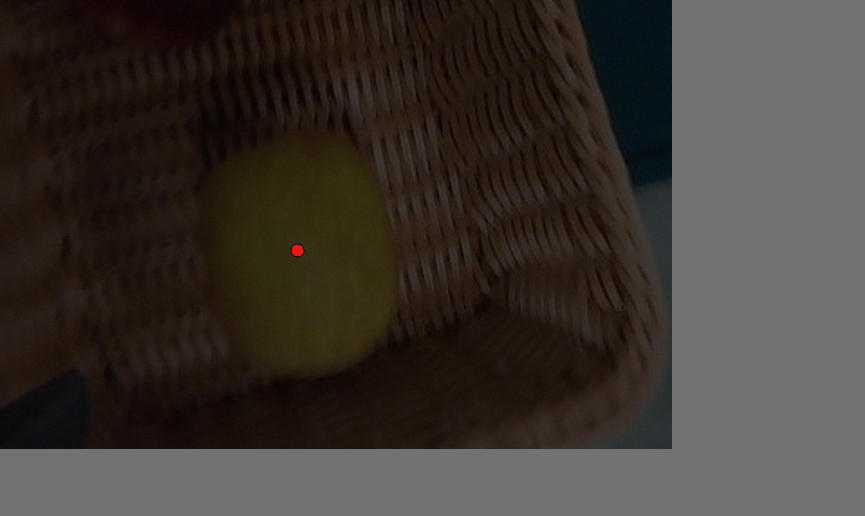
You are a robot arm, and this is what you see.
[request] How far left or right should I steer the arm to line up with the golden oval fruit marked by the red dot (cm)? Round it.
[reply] Left 3 centimeters
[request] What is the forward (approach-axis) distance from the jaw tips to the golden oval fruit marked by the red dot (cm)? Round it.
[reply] 10 centimeters
